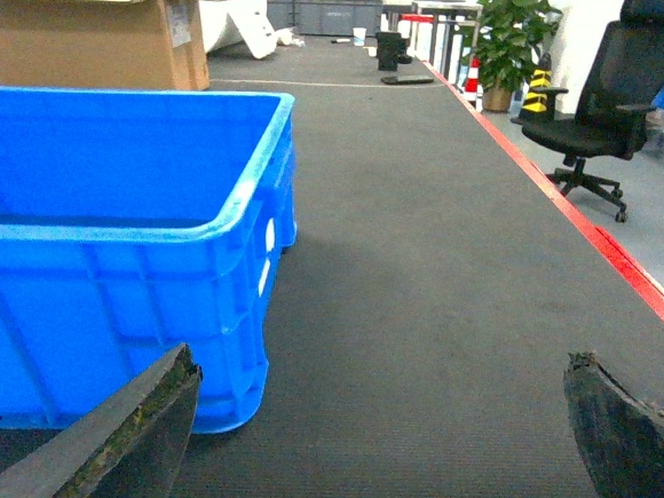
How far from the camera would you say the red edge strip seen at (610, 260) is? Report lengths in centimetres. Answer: about 55.4cm
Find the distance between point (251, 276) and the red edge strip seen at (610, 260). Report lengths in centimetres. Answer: about 46.4cm
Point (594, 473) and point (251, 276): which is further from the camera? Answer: point (251, 276)
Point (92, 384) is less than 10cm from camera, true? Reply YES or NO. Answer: NO
